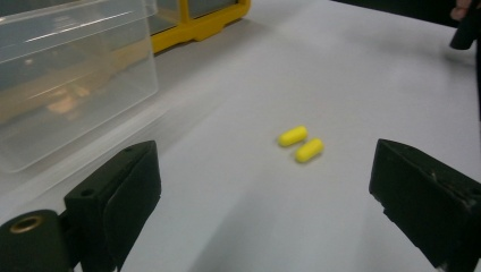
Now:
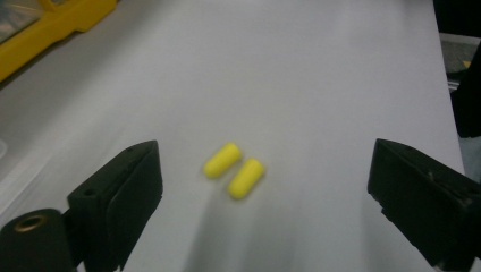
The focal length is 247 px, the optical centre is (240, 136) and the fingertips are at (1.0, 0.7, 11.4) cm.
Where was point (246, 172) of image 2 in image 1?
[310, 145]
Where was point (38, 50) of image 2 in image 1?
[169, 45]
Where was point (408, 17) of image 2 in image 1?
[453, 81]
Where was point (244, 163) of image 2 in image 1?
[308, 140]
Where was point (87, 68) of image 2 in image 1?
[199, 63]
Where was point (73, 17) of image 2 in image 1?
[196, 29]
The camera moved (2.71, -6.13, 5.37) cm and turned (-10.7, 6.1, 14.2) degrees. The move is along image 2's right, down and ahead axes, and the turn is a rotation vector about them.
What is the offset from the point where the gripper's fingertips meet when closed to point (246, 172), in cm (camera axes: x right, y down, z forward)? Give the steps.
Same point in image 1: (310, 145)
Lens distortion: small
With the camera's turn undone = (310, 145) rotated by (10.7, -6.1, -14.2) degrees = (278, 85)
Disparity in y = 85 − 172 = -87 px
Pixels from centre = 85 − 136 = -51 px
Depth = (focal length × move down − pixels from centre × move ahead) ÷ disparity = (247 × (-6.13) − (-51) × 5.37) ÷ (-87) = (-1514.11 − (-273.87)) ÷ (-87) = -1240.24 ÷ (-87) = 14.3 cm
Right of the camera = (x − centre x) × depth ÷ focal length = (246 − 240) × 14.3 ÷ 247 = 0.3 cm
Down from the camera = (y − centre y) × depth ÷ focal length = (172 − 136) × 14.3 ÷ 247 = 2.1 cm
From the fingertips = (right, down, depth) − fingertips = (0.3, 2.1, 14.3) − (1.0, 0.7, 11.4) = (-0.7, 1.4, 2.9) cm
Between the fingers? no
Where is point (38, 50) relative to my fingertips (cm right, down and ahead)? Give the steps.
Same point in image 1: (169, 45)
Lens distortion: small
With the camera's turn undone = (169, 45) rotated by (10.7, -6.1, -14.2) degrees = (102, 10)
Disparity in x = 102 − 38 = 64 px
Pixels from centre = 102 − 240 = -138 px
Depth = (focal length × move right − pixels from centre × move ahead) ÷ disparity = (247 × 2.71 − (-138) × 5.37) ÷ 64 = (669.37 − (-741.06)) ÷ 64 = 1410.43 ÷ 64 = 22.0 cm
Right of the camera ≈ -18.3 cm
Down from the camera ≈ -7.7 cm
From the fingertips = (right, down, depth) − fingertips = (-18.3, -7.7, 22.0) − (1.0, 0.7, 11.4) = (-19.3, -8.4, 10.6) cm
Between the fingers? no
